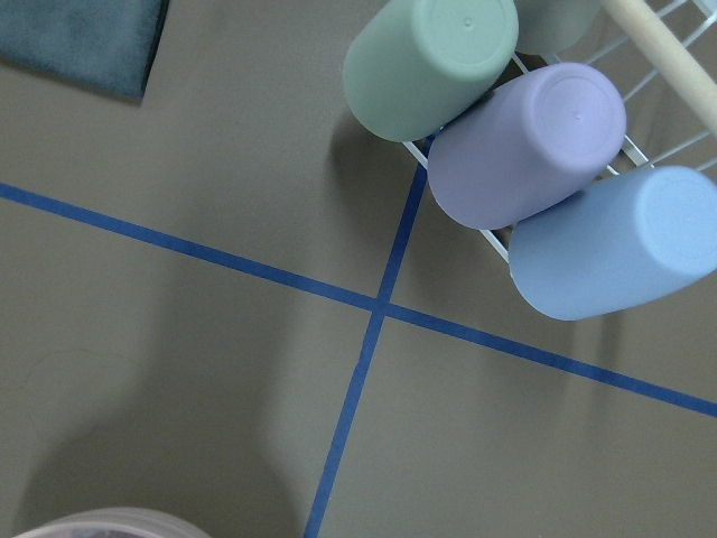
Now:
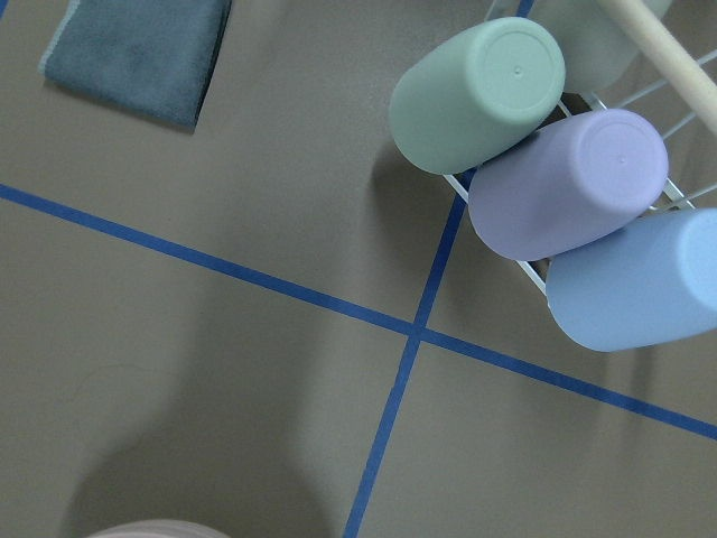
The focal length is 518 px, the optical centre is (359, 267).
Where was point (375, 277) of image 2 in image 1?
[336, 251]
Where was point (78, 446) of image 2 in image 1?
[30, 436]
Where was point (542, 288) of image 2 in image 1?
[506, 258]
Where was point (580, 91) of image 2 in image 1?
[542, 53]
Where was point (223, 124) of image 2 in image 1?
[172, 95]
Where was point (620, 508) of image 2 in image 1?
[588, 478]
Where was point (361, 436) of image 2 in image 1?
[325, 415]
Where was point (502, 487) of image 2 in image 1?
[470, 461]
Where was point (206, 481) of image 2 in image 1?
[166, 466]
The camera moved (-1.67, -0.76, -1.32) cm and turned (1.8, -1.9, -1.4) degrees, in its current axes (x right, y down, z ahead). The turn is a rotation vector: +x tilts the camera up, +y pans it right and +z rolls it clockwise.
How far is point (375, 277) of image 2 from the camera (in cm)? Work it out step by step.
Match in image 1: (336, 251)
Lens distortion: small
With the camera's turn undone = (336, 251) rotated by (-1.8, 1.9, 1.4) degrees = (353, 267)
Shift in x = 353 − 375 = -22 px
Pixels from centre = 353 − 359 = -6 px
Depth = (focal length × move right − pixels from centre × move ahead) ÷ shift = (518 × (-1.67) − (-6) × (-1.32)) ÷ (-22) = (-865.06 − 7.92) ÷ (-22) = -872.98 ÷ (-22) = 39.7 cm
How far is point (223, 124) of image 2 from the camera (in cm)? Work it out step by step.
Match in image 1: (172, 95)
Lens distortion: small
With the camera's turn undone = (172, 95) rotated by (-1.8, 1.9, 1.4) degrees = (197, 110)
Shift in x = 197 − 223 = -26 px
Pixels from centre = 197 − 359 = -162 px
Depth = (focal length × move right − pixels from centre × move ahead) ÷ shift = (518 × (-1.67) − (-162) × (-1.32)) ÷ (-26) = (-865.06 − 213.84) ÷ (-26) = -1078.9 ÷ (-26) = 41.5 cm
